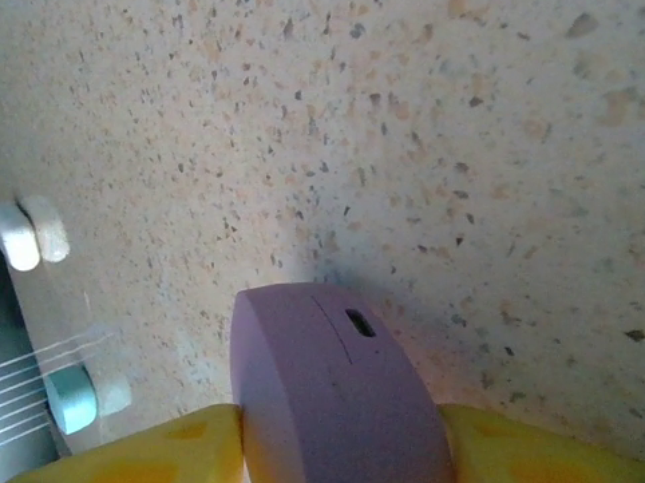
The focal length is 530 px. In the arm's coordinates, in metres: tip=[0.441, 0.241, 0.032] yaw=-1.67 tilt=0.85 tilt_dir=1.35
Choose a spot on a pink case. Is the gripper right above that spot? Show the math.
Pink case: pixel (345, 444)
Where the gripper would land: (338, 431)
Error right in the picture ~ 0.015 m
Error up in the picture ~ 0.016 m (as if seen from straight overhead; perspective puts the point's pixel below the landing spot)
Picture right, in the arm's axes = (cos(yaw), sin(yaw)) = (cos(-1.67), sin(-1.67)) = (-0.099, -0.995)
Picture up, in the arm's axes = (-sin(yaw), cos(yaw)) = (0.995, -0.099)
Move = error right * picture right + error up * picture up = 0.015 * (-0.099, -0.995) + 0.016 * (0.995, -0.099) = (0.014, -0.017) m
New position = tip + move = (0.441, 0.241) + (0.014, -0.017) = (0.455, 0.224) m
Distance to move = sqrt(0.014**2 + (-0.017)**2) = 0.022 m
Lined up (within 0.02 m)? 0.022 >= 0.02, so no
